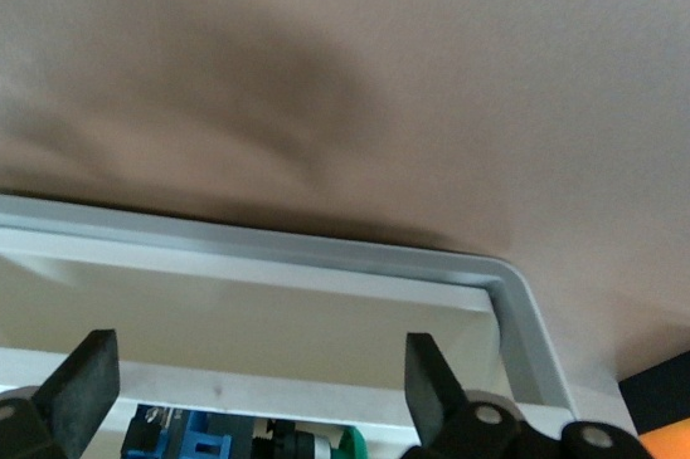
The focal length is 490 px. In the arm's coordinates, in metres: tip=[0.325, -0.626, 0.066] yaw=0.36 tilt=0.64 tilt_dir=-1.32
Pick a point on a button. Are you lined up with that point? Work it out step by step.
Button: at (252, 452)
Going straight down, the gripper lands at: (281, 199)
Gap right in the picture ~ -0.002 m
Gap up in the picture ~ -0.024 m
Picture right, in the arm's axes = (cos(yaw), sin(yaw)) = (cos(0.36), sin(0.36)) = (0.936, 0.352)
Picture up, in the arm's axes = (-sin(yaw), cos(yaw)) = (-0.352, 0.936)
Move = gap right * picture right + gap up * picture up = -0.002 * (0.936, 0.352) + (-0.024) * (-0.352, 0.936) = (0.007, -0.023) m
New position = tip + move = (0.325, -0.626) + (0.007, -0.023) = (0.332, -0.649) m
Length of the move = sqrt(0.007**2 + (-0.023)**2) = 0.024 m
Lined up (within 0.02 m)? 0.024 >= 0.02, so no
